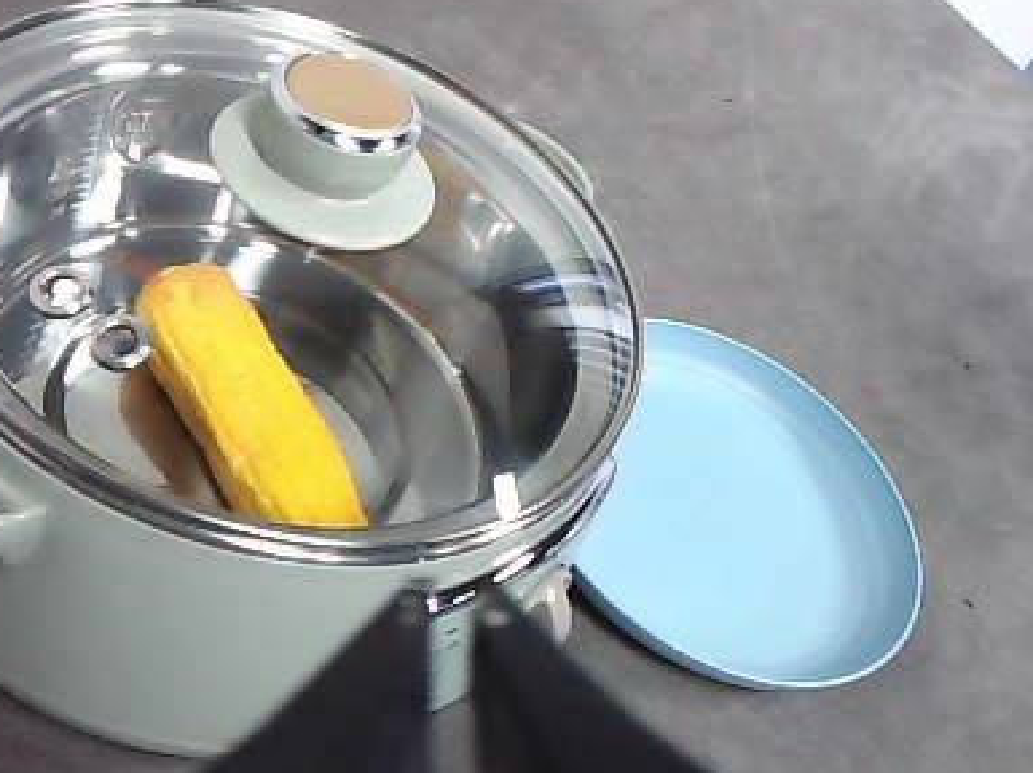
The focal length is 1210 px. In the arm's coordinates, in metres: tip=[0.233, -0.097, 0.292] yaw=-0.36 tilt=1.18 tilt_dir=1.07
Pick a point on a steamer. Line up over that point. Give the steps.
Steamer: pixel (81, 637)
Where the gripper would land: below the picture
Offset right in the picture ≈ -0.044 m
Offset up in the picture ≈ 0.118 m
Picture right, in the arm's axes = (cos(yaw), sin(yaw)) = (cos(-0.36), sin(-0.36)) = (0.936, -0.352)
Picture up, in the arm's axes = (-sin(yaw), cos(yaw)) = (0.352, 0.936)
Move = offset right × picture right + offset up × picture up = -0.044 × (0.936, -0.352) + 0.118 × (0.352, 0.936) = (0.000, 0.126) m
New position = tip + move = (0.233, -0.097) + (0.000, 0.126) = (0.233, 0.029) m
Distance to move = √(0.000² + 0.126²) = 0.126 m
Lined up before the move (within 0.02 m)? 0.126 ≥ 0.02, so no
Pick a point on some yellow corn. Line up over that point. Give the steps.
Yellow corn: pixel (245, 395)
Where the gripper would land: below the picture
Offset right in the picture ≈ -0.011 m
Offset up in the picture ≈ 0.206 m
Picture right, in the arm's axes = (cos(yaw), sin(yaw)) = (cos(-0.36), sin(-0.36)) = (0.936, -0.352)
Picture up, in the arm's axes = (-sin(yaw), cos(yaw)) = (0.352, 0.936)
Move = offset right × picture right + offset up × picture up = -0.011 × (0.936, -0.352) + 0.206 × (0.352, 0.936) = (0.062, 0.197) m
New position = tip + move = (0.233, -0.097) + (0.062, 0.197) = (0.295, 0.100) m
Distance to move = √(0.062² + 0.197²) = 0.207 m
Lined up before the move (within 0.02 m)? 0.207 ≥ 0.02, so no
